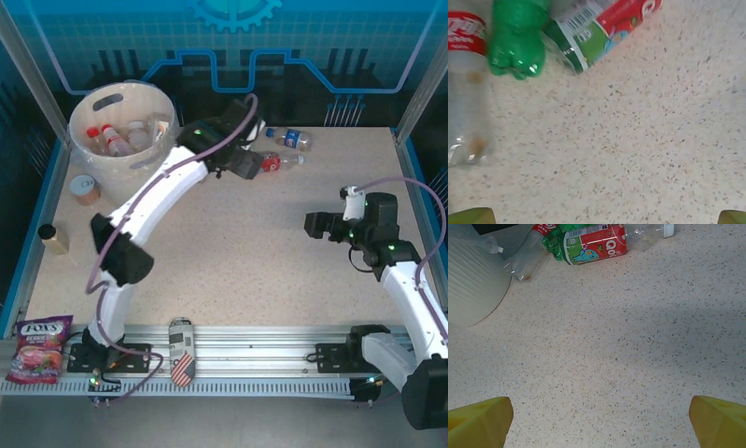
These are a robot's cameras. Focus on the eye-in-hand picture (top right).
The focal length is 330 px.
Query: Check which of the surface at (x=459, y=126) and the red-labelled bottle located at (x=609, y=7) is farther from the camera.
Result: I'd go with the surface at (x=459, y=126).
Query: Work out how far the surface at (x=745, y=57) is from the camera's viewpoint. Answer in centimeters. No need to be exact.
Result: Estimated at 34 cm.
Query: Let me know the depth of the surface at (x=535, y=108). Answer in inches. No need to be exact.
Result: Depth: 14 in.
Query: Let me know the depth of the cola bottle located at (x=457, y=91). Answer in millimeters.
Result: About 345 mm from the camera.
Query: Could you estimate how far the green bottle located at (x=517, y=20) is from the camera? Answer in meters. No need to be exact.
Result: That's 0.33 m.
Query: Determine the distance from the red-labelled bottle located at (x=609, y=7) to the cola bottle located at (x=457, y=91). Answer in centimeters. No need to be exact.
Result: About 18 cm, straight-line.
